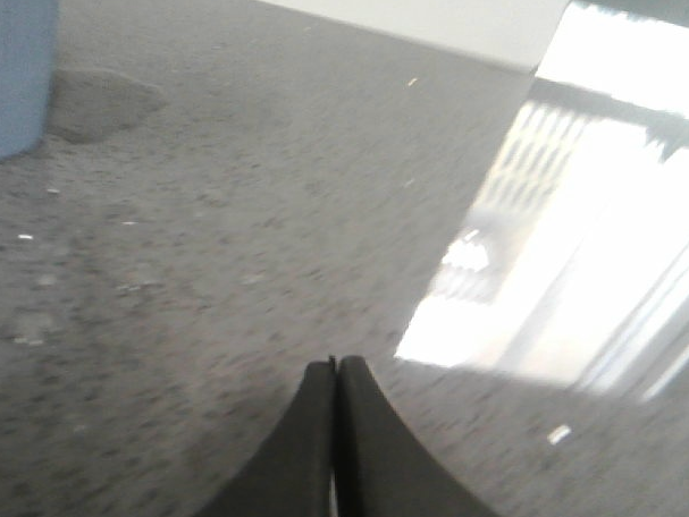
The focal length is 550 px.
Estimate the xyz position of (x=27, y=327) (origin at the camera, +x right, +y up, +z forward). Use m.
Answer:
(-0.089, -0.019, 0.157)

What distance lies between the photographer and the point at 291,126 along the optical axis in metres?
0.310

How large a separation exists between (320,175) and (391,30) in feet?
1.058

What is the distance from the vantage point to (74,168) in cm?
22.2

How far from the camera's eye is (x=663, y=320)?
25.5 centimetres

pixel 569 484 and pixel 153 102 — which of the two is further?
pixel 153 102

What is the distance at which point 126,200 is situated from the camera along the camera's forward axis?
0.705ft

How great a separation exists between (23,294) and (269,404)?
80 millimetres

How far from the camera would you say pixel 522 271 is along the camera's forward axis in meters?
0.255

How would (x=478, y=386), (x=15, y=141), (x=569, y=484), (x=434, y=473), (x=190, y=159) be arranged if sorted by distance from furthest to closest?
(x=190, y=159)
(x=15, y=141)
(x=478, y=386)
(x=569, y=484)
(x=434, y=473)

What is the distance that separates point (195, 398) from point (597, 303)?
183 mm

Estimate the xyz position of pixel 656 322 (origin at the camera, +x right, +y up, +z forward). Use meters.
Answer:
(0.139, -0.029, 0.251)

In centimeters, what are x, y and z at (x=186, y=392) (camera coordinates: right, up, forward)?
(-4.4, -3.7, 15.5)

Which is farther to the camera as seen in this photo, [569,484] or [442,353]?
[442,353]

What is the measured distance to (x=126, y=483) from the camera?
0.131 meters

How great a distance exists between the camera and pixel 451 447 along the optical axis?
0.165m

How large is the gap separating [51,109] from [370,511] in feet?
0.827

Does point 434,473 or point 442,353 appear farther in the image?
point 442,353

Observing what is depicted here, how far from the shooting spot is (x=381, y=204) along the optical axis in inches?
10.54

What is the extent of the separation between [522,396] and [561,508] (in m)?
0.039

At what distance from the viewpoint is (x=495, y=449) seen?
169 millimetres

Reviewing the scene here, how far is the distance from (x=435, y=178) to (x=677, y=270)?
13.6 centimetres

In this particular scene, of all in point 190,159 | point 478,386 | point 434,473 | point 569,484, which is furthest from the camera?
point 190,159
